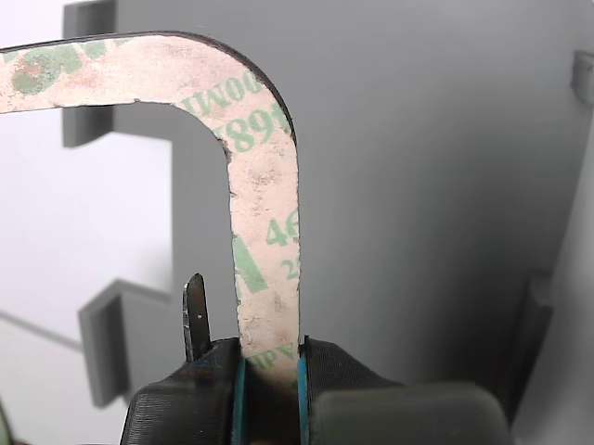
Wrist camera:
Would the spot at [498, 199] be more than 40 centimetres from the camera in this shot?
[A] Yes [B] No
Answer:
B
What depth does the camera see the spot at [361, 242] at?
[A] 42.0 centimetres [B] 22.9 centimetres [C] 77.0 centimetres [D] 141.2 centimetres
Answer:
B
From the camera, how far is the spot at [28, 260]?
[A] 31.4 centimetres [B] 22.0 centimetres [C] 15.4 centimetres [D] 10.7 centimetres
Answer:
A
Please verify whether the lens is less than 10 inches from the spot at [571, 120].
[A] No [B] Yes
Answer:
B
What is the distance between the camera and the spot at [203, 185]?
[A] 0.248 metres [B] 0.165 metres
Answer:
A
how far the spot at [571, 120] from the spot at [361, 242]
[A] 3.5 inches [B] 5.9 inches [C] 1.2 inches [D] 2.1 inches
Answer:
A
